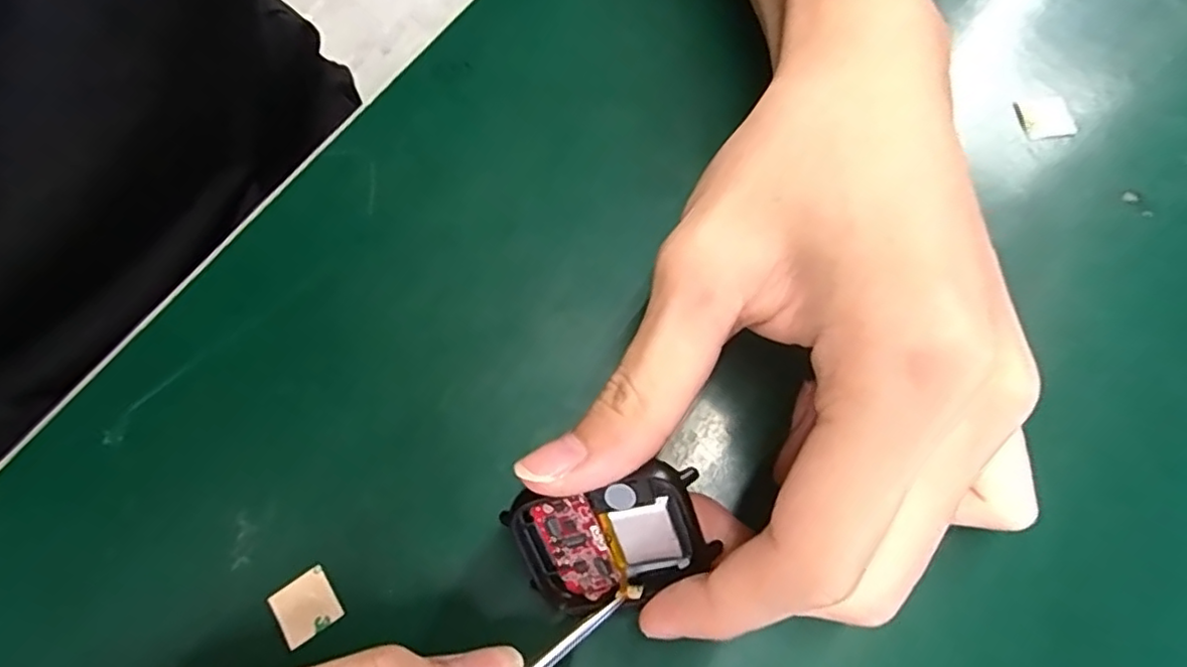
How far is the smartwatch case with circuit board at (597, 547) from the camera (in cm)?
15.3
